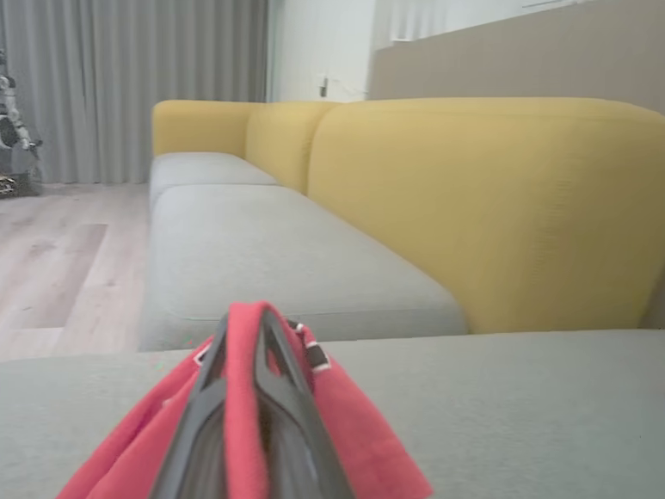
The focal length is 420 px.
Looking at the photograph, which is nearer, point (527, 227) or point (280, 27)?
point (527, 227)

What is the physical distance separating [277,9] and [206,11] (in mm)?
605

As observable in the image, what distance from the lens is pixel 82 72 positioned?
3160 millimetres

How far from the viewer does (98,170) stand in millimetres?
3396

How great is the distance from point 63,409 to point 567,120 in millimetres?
810

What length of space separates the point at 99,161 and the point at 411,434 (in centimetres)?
377.3

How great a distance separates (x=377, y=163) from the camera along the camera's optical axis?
121.8cm

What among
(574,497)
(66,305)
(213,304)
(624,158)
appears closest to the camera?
(574,497)

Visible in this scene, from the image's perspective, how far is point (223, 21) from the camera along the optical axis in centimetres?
347.5

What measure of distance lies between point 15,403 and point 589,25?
125.1 centimetres

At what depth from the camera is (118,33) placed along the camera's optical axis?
3192mm

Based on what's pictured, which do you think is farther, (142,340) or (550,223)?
(550,223)

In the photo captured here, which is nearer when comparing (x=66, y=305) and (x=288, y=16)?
(x=66, y=305)

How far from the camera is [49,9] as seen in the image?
296.3 centimetres

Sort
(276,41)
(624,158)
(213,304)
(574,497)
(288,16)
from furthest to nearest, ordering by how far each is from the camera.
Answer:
(276,41), (288,16), (624,158), (213,304), (574,497)

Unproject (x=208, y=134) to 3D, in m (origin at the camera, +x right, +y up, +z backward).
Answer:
(-0.836, 0.784, -2.815)

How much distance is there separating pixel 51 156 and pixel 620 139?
3.780m

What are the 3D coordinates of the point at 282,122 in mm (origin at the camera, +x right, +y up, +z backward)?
(-242, 606, -2054)

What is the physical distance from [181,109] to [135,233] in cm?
107.5

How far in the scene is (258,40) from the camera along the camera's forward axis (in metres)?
3.622

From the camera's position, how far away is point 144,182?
3542 millimetres

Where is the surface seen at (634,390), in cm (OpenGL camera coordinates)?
(31.3, -14.9, -48.5)

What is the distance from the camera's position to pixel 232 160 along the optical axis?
2404 millimetres
